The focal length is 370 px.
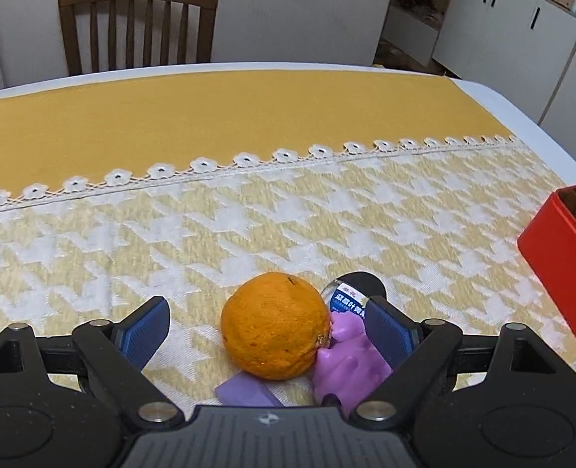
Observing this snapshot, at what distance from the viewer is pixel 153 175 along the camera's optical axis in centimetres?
27.4

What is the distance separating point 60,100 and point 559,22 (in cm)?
227.5

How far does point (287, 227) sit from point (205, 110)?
161mm

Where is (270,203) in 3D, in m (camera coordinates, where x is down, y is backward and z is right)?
(-0.023, -0.277, -0.013)

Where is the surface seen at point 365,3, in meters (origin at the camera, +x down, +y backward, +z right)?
(-0.793, -1.095, 0.281)

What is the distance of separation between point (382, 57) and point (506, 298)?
265.5cm

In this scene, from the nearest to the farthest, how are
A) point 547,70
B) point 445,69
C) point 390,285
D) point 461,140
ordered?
point 390,285
point 461,140
point 547,70
point 445,69

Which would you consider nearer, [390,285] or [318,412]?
[318,412]

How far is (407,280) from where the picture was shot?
251mm

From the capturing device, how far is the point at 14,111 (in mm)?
302

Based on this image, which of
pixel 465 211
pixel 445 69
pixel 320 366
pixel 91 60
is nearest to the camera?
pixel 320 366

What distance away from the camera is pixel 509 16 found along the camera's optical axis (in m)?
1.664

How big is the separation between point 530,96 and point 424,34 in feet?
3.324

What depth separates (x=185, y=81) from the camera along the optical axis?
1.244 feet

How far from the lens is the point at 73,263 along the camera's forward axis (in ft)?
0.690

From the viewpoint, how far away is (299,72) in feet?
1.430

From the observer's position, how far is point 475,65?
2.050m

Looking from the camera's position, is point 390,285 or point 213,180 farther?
point 213,180

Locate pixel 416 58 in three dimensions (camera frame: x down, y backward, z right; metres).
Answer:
(-1.329, -2.528, 1.005)

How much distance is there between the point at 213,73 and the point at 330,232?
25.7cm

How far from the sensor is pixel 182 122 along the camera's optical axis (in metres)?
0.327

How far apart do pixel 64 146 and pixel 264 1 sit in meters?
0.945

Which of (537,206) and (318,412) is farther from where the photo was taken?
(537,206)
